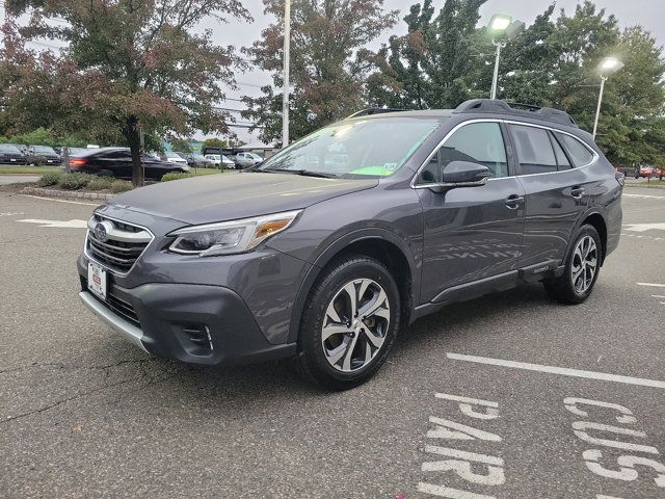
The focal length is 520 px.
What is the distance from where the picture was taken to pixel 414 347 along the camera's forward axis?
12.0 ft

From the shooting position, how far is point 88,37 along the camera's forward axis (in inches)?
553

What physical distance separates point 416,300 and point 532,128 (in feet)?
6.61

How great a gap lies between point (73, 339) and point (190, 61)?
12364 mm

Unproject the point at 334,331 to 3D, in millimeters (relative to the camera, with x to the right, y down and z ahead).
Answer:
(8, 433, 2779)

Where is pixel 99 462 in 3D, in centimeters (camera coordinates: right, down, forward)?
(-99, 90, 222)

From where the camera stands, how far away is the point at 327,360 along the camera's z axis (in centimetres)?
277

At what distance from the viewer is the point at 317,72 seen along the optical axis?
20.1 metres

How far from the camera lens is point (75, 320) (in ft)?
13.0

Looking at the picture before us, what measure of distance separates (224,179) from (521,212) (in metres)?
2.15

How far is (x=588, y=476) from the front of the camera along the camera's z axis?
7.27 ft

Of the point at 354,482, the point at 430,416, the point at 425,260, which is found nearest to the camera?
the point at 354,482

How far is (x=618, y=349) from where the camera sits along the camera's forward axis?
373 centimetres

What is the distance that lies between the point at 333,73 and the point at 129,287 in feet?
59.9

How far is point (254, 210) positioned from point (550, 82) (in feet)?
114

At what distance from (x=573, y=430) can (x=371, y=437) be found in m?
1.01

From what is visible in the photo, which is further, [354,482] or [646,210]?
[646,210]

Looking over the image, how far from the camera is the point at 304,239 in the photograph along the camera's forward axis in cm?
258

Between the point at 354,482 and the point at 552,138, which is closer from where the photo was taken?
the point at 354,482

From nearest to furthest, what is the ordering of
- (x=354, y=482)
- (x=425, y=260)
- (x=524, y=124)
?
(x=354, y=482)
(x=425, y=260)
(x=524, y=124)

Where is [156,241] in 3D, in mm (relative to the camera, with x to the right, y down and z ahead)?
(-836, -37, 2486)

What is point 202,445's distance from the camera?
2377 mm

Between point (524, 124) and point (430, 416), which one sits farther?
point (524, 124)
